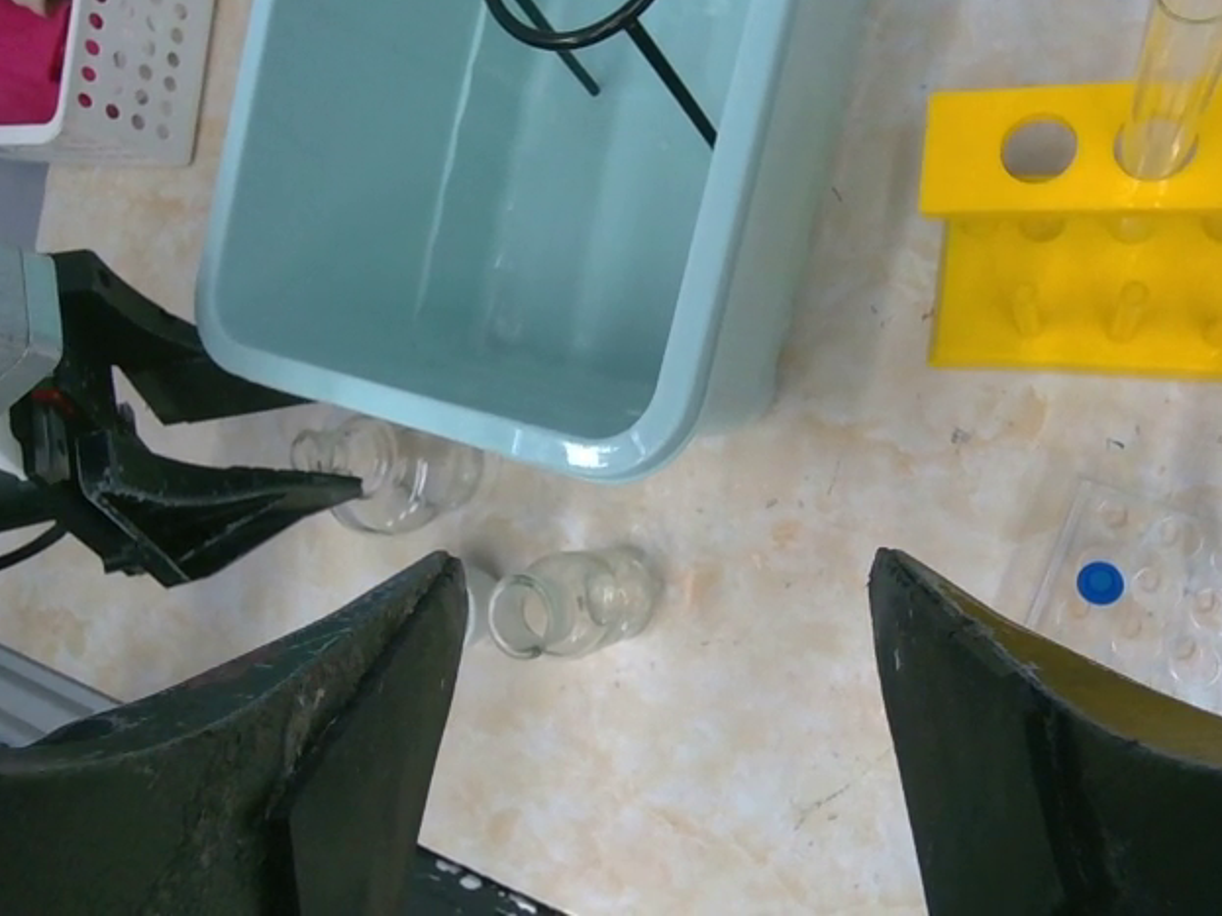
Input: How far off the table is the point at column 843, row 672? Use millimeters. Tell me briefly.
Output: Its height is 0 millimeters.
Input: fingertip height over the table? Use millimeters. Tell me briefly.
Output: The drop is 229 millimeters.
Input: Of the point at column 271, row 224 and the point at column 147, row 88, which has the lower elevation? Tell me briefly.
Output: The point at column 147, row 88 is lower.
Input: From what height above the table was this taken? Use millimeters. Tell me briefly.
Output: It's 365 millimeters up.
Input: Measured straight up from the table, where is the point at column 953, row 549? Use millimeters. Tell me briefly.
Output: Its height is 0 millimeters.
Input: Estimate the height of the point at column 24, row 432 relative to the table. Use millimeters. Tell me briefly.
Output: It's 197 millimeters up.
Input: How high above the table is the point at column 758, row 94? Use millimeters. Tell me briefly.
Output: Its height is 143 millimeters.
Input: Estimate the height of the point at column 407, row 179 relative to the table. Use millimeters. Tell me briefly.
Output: It's 58 millimeters up.
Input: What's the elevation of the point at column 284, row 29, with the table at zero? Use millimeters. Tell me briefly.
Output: Its height is 133 millimeters.
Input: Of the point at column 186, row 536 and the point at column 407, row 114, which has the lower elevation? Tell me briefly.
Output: It's the point at column 407, row 114.
